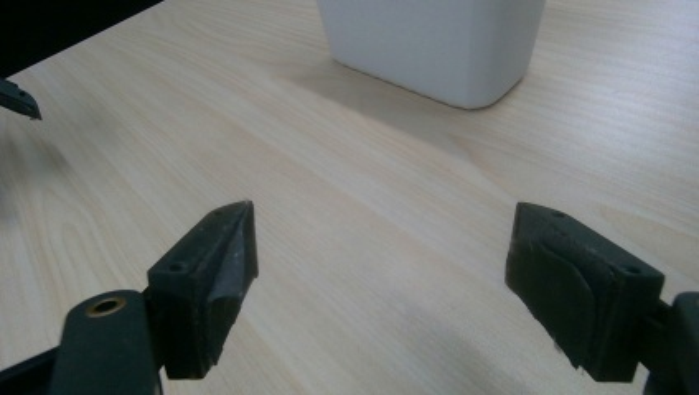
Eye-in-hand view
Is the spot at column 388, row 334 or the tub at column 432, row 43 the nearer one?
a: the spot at column 388, row 334
b: the tub at column 432, row 43
a: the spot at column 388, row 334
Is the spot at column 228, row 231 or the spot at column 305, row 323 the nearer one?
a: the spot at column 305, row 323
b: the spot at column 228, row 231
b: the spot at column 228, row 231
Is the spot at column 246, row 46 or the spot at column 605, row 23 the nearer one?
a: the spot at column 605, row 23
b: the spot at column 246, row 46
a: the spot at column 605, row 23
Please estimate how far the spot at column 42, row 311 lies from the tub at column 432, row 43.
a: 26 cm
b: 10 cm
c: 16 cm
d: 41 cm
a: 26 cm
